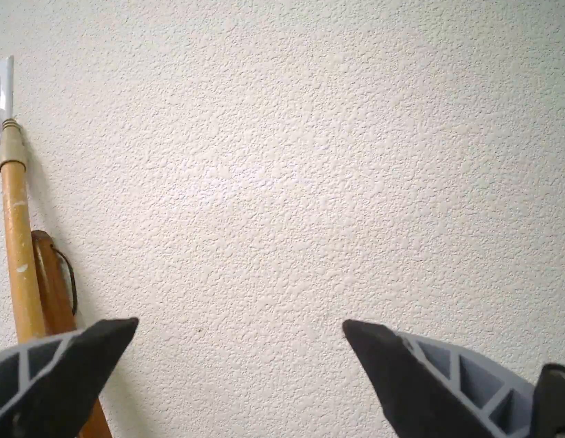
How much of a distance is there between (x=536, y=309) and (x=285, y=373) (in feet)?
0.657

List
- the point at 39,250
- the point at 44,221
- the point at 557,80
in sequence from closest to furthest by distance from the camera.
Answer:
1. the point at 557,80
2. the point at 39,250
3. the point at 44,221

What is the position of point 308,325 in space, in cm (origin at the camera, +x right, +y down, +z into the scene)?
(2.3, 8.6, 26.9)

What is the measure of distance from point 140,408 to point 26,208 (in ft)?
0.749

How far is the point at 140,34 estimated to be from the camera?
12.32 inches

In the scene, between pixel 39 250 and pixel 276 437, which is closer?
pixel 276 437

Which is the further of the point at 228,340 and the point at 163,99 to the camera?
the point at 163,99

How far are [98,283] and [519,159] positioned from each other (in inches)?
15.04

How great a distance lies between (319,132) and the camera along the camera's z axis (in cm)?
27.6

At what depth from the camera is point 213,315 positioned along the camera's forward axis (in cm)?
28.4

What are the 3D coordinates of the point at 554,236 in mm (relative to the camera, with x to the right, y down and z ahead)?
(206, 11, 240)

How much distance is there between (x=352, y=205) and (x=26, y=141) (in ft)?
1.185

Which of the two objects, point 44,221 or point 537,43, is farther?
point 44,221

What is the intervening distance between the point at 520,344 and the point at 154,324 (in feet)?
0.998

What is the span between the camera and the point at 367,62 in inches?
10.73

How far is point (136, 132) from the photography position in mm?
308

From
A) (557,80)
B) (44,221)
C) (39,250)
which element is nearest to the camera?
(557,80)

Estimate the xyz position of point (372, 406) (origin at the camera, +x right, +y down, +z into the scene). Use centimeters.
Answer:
(7.4, 14.7, 25.5)

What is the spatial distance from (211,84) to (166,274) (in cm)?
17.7

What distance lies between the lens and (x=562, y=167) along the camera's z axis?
0.242 m

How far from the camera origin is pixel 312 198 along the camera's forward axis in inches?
10.80

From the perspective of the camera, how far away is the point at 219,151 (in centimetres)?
29.1

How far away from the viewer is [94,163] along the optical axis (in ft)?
1.033
